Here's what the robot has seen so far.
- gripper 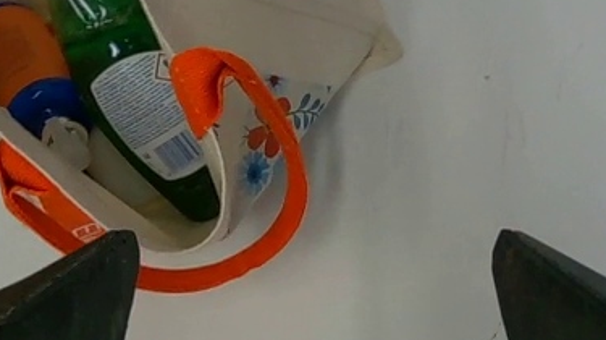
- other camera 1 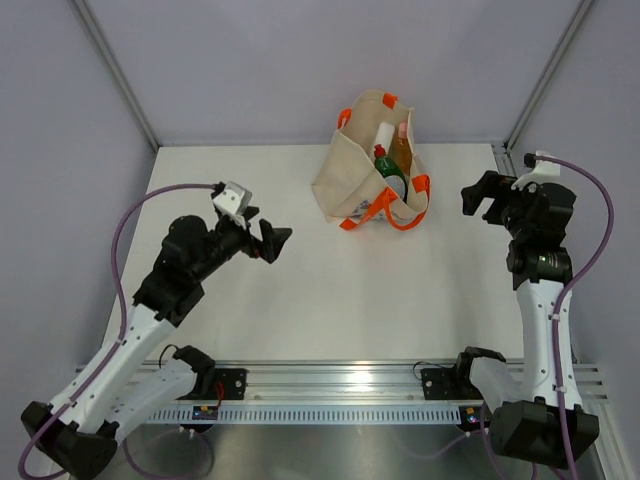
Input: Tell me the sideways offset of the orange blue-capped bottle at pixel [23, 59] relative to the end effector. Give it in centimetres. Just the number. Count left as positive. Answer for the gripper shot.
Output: 19.2
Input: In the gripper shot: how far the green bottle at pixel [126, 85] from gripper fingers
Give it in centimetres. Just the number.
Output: 27.0
